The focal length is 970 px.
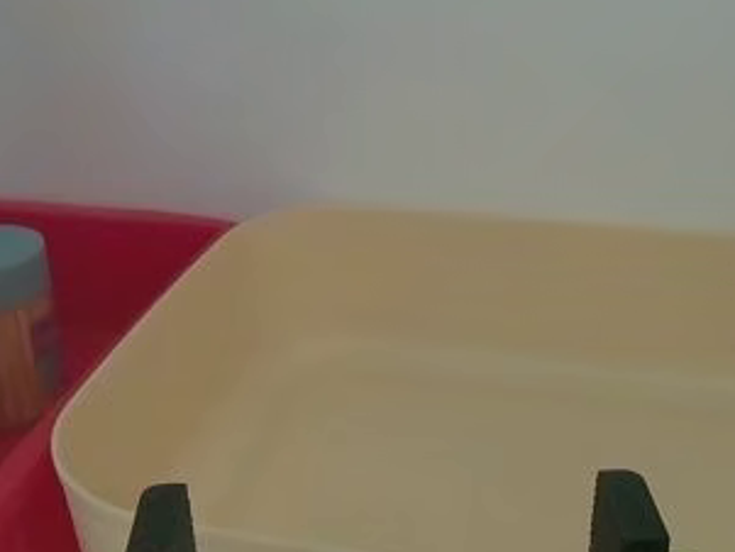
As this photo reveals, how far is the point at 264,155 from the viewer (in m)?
0.45

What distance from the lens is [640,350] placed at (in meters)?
0.42

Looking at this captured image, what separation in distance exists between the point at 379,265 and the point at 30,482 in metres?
0.20

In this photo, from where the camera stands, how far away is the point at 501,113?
1.335 ft

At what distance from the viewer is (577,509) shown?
360 millimetres

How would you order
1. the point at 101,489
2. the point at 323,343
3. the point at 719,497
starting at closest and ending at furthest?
the point at 101,489
the point at 719,497
the point at 323,343

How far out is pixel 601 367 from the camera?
425mm

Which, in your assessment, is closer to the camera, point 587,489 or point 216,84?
point 587,489

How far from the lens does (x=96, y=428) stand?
30.0 centimetres

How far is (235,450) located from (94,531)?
134mm

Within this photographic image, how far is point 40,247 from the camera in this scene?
1.278 feet

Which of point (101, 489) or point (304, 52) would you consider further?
point (304, 52)

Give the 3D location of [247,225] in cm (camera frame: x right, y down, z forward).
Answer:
(-5.2, -2.2, 41.9)

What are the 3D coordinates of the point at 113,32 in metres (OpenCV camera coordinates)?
(-0.118, -0.113, 0.444)

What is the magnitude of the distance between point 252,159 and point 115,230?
0.244ft

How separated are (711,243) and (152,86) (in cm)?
25.8

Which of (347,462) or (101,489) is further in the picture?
(347,462)

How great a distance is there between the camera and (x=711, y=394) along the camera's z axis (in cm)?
41.4

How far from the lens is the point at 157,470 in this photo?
34.4 centimetres

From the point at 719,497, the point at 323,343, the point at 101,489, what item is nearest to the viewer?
the point at 101,489

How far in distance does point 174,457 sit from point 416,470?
9.3 cm

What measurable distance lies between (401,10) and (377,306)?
12.9 centimetres

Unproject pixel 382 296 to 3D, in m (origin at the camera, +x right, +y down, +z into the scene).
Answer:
(0.006, 0.009, 0.434)
